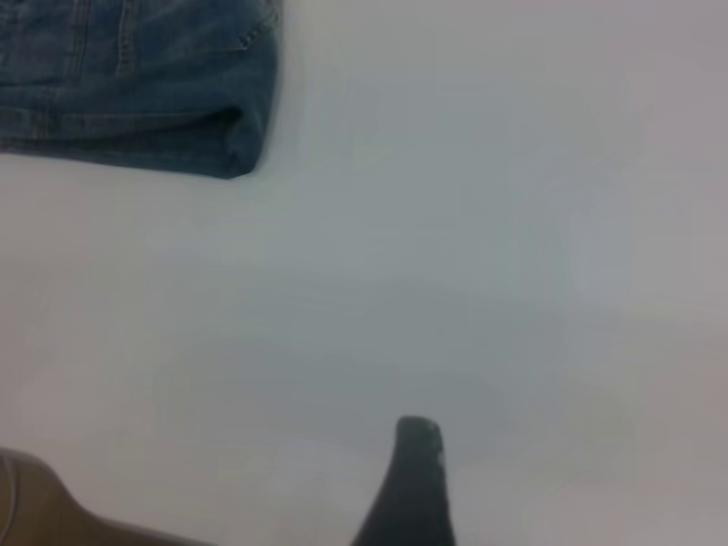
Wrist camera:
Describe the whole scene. Most of the view is a smooth, empty, pale grey surface. Folded dark blue denim with visible stitching sits in the top left corner. A brown object with a curved edge is at the bottom left, and a blurry dark finger rises from the bottom edge.
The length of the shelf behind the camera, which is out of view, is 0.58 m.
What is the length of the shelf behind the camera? 0.58 m
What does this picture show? A folded piece of dark blue denim lies on a plain pale grey surface, with a brown object and a blurry dark gripper finger at the bottom edge.
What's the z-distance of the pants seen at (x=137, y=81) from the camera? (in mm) 564 millimeters.
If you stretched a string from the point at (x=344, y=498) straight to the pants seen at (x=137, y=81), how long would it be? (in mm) Roughly 371 millimeters in a straight line.
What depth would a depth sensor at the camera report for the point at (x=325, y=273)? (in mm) Maybe 488 millimeters.
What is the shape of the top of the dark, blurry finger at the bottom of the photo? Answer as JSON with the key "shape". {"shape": "rounded"}
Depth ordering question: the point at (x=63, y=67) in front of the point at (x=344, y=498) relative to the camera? No.
